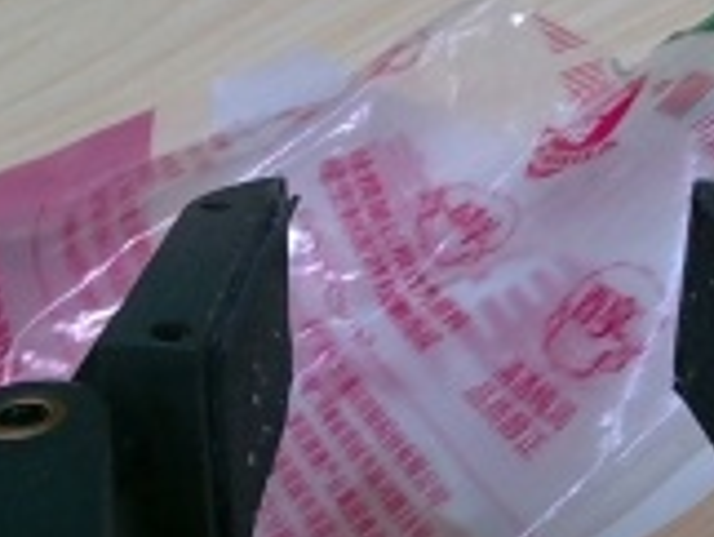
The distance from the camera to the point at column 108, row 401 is 3.1 inches.
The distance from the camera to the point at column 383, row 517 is 5.2 inches.
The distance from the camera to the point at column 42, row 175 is 7.7 inches.
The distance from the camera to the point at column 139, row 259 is 6.4 inches.
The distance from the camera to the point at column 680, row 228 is 5.9 inches.
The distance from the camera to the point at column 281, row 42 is 10.6 inches.
